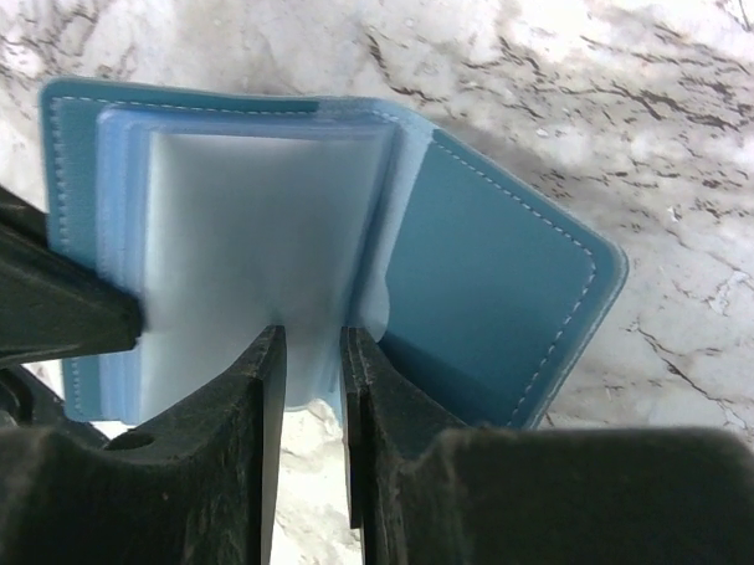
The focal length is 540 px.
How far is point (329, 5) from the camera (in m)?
0.165
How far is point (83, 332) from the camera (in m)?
0.126
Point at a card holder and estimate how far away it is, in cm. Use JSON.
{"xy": [303, 214], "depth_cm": 12.9}
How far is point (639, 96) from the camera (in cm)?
12.9
